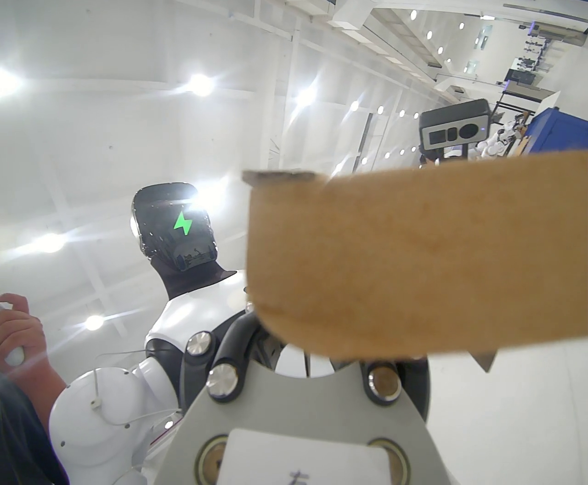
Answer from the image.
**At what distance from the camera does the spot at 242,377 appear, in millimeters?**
The camera is 62 mm from the spot at 242,377.

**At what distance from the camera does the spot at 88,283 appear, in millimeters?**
The camera is 3480 mm from the spot at 88,283.

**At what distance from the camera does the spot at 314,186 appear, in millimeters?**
The camera is 72 mm from the spot at 314,186.

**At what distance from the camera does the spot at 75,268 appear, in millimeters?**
The camera is 3294 mm from the spot at 75,268.

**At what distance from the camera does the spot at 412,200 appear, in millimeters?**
The camera is 69 mm from the spot at 412,200.

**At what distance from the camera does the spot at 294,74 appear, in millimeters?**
The camera is 4417 mm from the spot at 294,74.

